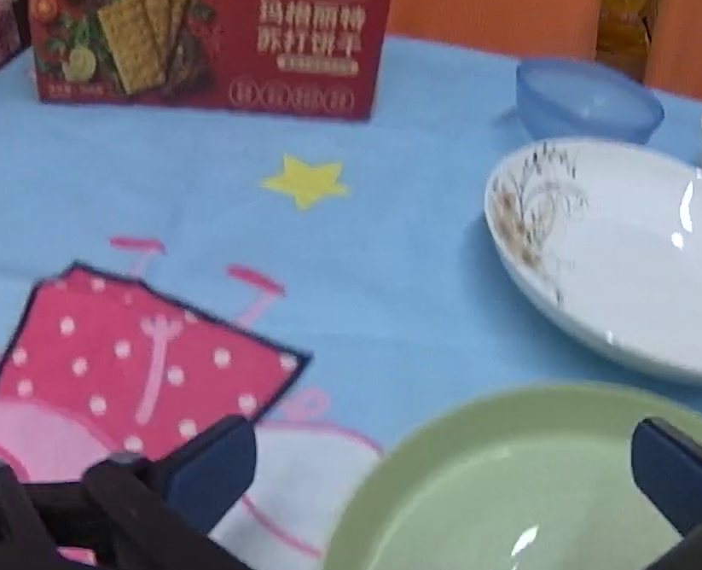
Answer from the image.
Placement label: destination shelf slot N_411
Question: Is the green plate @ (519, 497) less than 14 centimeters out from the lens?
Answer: nope

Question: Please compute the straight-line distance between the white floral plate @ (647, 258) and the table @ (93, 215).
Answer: 28.7 centimeters

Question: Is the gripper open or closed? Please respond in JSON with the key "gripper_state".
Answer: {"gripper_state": "open"}

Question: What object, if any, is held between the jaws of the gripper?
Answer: No object is held

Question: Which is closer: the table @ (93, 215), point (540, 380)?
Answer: point (540, 380)

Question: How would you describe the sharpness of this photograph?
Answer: Slightly blurred and soft

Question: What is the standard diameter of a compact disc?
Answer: 120 millimetres

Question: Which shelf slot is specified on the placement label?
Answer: The specified shelf slot is N_411.

